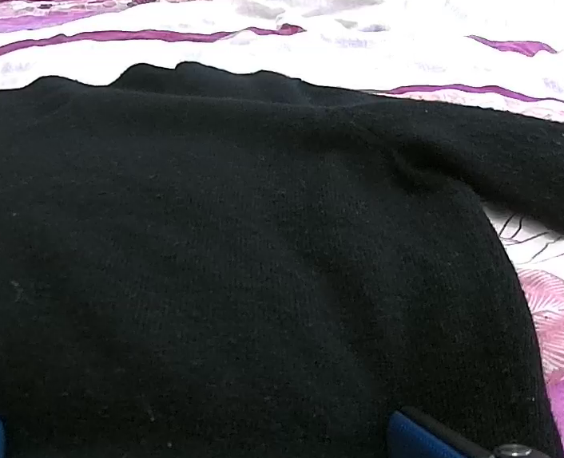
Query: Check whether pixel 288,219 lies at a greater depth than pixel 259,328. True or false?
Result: True
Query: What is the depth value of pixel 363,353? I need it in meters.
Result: 0.161 m
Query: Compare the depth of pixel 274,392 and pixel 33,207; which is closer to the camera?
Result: Pixel 274,392
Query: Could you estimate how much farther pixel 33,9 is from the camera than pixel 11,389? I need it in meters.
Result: 1.382 m
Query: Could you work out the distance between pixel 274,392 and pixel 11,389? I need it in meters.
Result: 0.069 m
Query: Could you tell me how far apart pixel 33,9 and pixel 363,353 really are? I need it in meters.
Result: 1.678 m
